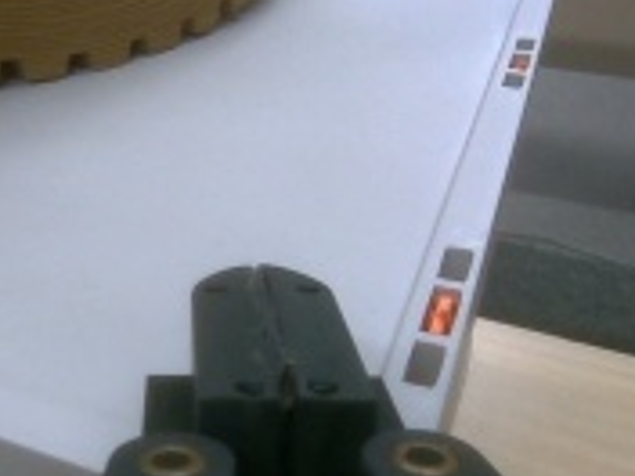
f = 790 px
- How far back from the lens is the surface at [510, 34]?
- 23.0 centimetres
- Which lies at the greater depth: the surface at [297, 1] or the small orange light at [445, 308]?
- the surface at [297, 1]
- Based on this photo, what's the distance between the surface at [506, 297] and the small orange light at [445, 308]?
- 144.1 centimetres
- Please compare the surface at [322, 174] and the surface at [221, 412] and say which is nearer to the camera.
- the surface at [221, 412]
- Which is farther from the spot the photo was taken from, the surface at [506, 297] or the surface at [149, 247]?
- the surface at [506, 297]
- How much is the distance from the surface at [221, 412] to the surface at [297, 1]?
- 20.1 centimetres
